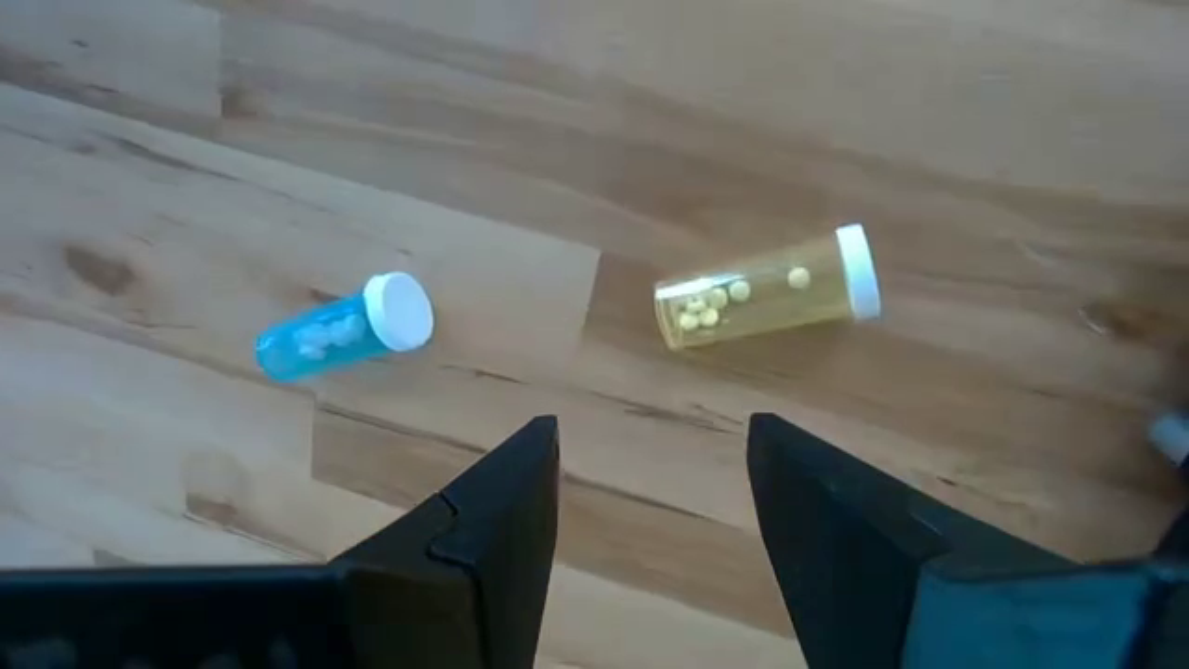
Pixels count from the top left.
Grasp planning: width of the blue bottle seen at [378, 322]?
0.022 meters.

Looking at the pale yellow bottle seen at [807, 285], how wide is it?
0.025 meters.

I'm curious how long the blue bottle seen at [378, 322] is.
0.066 meters.

From end to end, how long is the pale yellow bottle seen at [807, 285]?
0.070 meters.

